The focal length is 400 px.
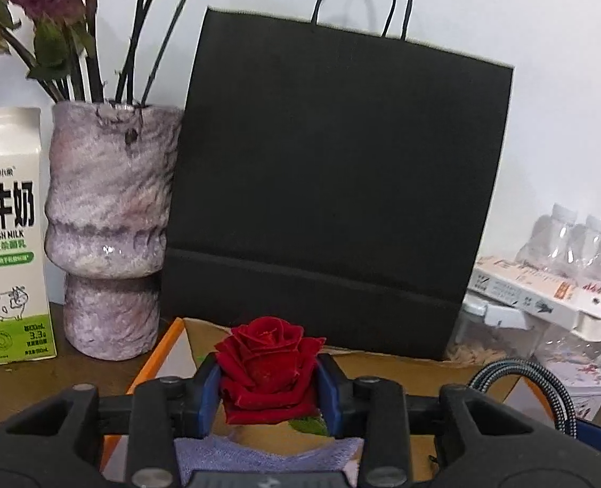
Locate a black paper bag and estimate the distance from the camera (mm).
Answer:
(325, 202), 303 mm

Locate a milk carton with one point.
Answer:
[6,240]

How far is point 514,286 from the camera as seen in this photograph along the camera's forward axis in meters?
0.322

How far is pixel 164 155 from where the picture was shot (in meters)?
0.302

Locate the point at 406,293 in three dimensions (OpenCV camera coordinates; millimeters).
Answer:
(87, 39, 316)

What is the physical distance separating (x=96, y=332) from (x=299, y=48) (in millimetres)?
305

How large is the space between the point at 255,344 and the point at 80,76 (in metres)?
0.269

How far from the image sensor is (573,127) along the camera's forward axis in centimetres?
38.3

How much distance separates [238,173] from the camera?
29.8 cm

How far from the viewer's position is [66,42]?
23.6 cm

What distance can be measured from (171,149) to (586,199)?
1.572 feet

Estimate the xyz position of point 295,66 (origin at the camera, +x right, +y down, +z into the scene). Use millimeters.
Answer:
(-2, -134, 279)

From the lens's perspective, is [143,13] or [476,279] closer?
[143,13]

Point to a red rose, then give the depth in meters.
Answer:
(267, 367), 0.135 meters

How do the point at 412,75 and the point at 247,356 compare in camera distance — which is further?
the point at 412,75

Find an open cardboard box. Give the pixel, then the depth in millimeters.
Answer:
(160, 362), 257 millimeters

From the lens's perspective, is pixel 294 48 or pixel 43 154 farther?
pixel 43 154

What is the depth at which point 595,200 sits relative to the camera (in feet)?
1.332

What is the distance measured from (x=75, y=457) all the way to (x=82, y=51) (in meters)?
0.311

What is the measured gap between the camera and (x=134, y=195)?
0.296m

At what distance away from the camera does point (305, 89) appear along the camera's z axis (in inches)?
11.14
